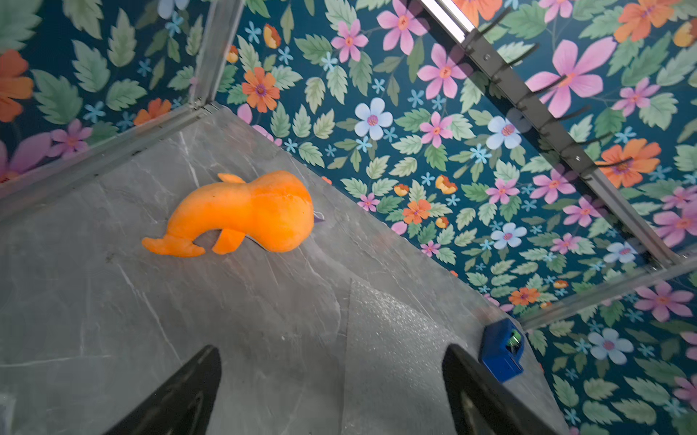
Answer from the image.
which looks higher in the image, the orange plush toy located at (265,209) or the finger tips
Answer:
The orange plush toy located at (265,209)
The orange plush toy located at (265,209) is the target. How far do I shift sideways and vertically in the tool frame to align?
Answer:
Left: 10.0 cm and down: 5.4 cm
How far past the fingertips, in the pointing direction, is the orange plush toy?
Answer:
Approximately 24.7 cm
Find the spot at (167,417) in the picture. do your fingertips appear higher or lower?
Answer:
Higher
